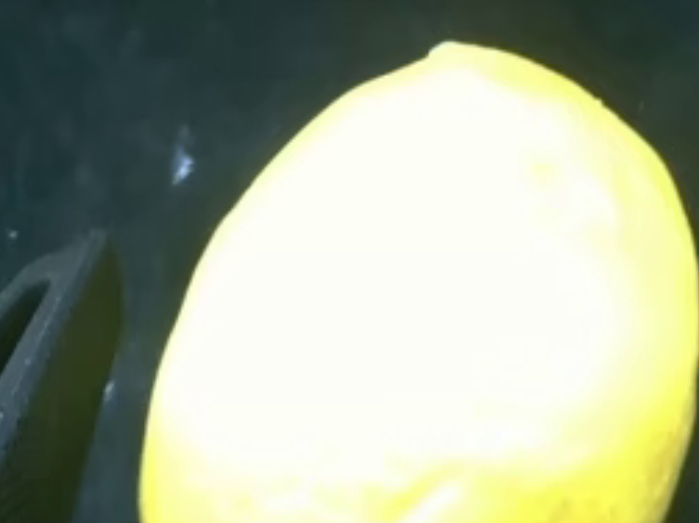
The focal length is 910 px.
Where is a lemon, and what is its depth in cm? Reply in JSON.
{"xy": [427, 376], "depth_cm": 8.6}
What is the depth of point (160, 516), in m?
0.095
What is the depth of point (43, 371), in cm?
10.0
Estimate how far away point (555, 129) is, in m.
0.096
